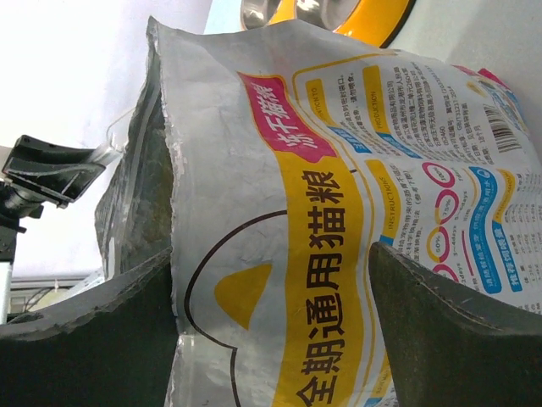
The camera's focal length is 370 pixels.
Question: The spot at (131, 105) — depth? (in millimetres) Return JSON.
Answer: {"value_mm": 930}

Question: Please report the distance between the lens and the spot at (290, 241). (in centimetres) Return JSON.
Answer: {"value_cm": 13.1}

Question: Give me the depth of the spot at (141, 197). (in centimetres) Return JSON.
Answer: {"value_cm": 22.7}

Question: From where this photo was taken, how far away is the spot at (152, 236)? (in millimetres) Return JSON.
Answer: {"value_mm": 238}

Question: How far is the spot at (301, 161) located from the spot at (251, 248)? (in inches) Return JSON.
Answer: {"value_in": 1.8}

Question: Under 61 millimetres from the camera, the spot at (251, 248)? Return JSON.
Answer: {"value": false}

